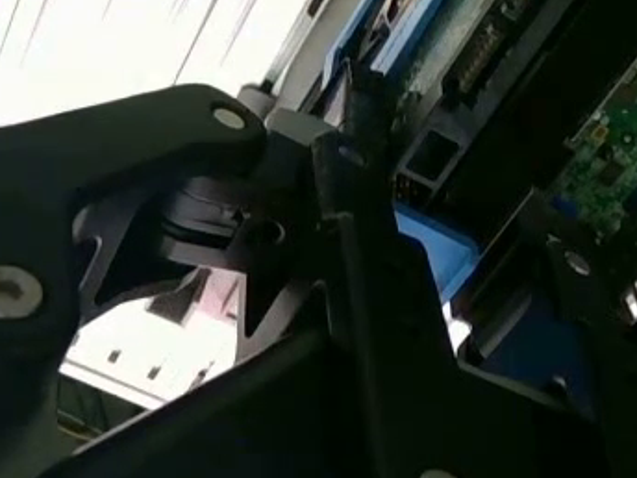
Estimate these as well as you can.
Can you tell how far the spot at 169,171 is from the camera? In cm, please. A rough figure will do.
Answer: 10 centimetres.
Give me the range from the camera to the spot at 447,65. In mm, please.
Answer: 125 millimetres.
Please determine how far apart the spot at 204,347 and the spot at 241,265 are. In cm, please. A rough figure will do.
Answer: 60 centimetres.
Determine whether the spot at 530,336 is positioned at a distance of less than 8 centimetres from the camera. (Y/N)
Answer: N.
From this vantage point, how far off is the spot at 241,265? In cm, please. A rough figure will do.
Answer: 11 centimetres.
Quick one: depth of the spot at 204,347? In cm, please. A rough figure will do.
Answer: 70 centimetres.
